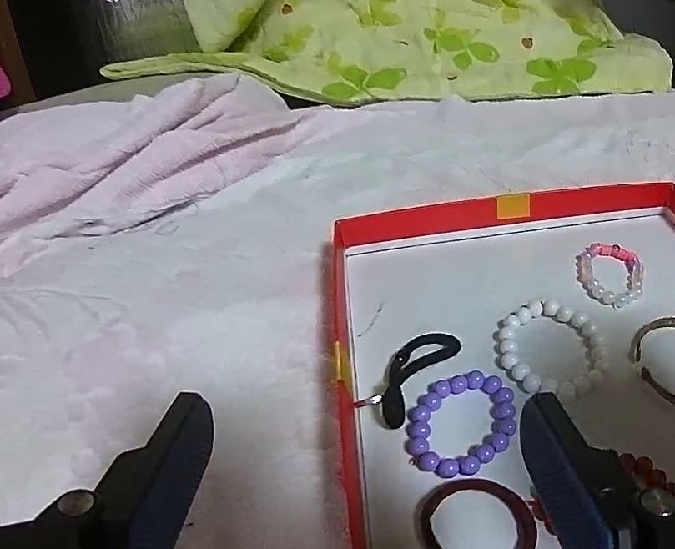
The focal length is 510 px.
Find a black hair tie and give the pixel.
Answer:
(418, 354)

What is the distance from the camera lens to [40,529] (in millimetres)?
68

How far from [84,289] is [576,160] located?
0.452 meters

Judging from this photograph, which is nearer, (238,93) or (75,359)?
(75,359)

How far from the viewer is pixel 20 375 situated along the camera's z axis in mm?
315

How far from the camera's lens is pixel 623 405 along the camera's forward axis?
0.748 feet

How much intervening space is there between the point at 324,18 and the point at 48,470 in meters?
0.693

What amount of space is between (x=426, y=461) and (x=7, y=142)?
60.4cm

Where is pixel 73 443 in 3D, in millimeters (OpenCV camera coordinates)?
(-158, 100, 264)

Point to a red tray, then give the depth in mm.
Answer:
(581, 201), 339 mm

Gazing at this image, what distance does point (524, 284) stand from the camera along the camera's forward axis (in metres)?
0.305

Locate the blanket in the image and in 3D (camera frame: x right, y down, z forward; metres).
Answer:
(113,320), at (-0.162, 0.034, 0.344)

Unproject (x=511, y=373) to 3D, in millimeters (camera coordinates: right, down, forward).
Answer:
(92, 53, 257)

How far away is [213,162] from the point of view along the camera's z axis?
50.0cm

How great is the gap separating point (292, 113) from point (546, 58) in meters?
0.344

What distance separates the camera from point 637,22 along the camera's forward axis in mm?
823

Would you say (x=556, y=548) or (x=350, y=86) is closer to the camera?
(x=556, y=548)

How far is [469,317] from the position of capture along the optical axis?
0.959 feet

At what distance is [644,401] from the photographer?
0.226 meters
